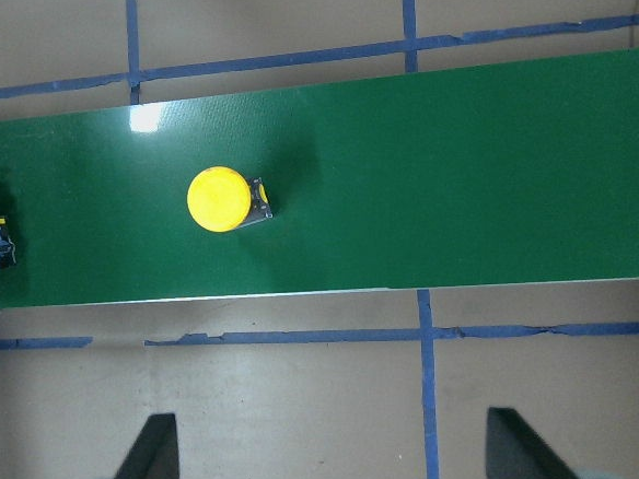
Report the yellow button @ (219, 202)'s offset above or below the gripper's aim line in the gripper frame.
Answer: 63 mm up
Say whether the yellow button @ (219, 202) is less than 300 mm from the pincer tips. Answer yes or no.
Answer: Yes
